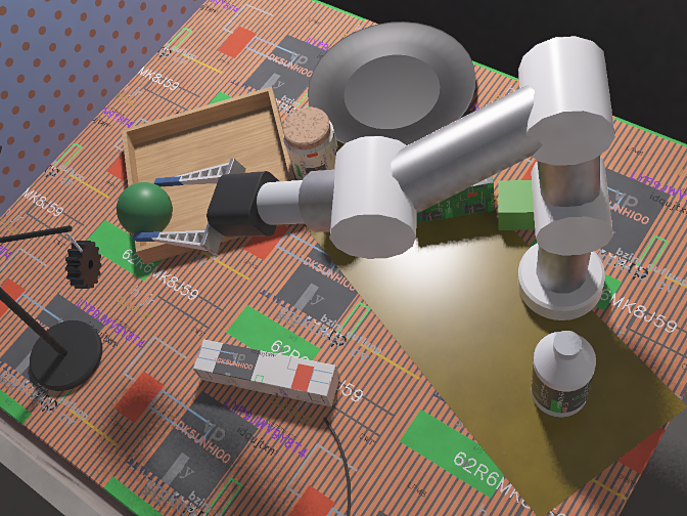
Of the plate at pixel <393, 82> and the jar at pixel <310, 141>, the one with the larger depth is the plate.
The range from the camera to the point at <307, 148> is 117.7 centimetres.
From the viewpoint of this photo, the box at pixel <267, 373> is 108.9 centimetres away.
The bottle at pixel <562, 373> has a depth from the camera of 95.2 centimetres.
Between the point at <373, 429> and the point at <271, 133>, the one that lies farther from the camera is the point at <271, 133>.
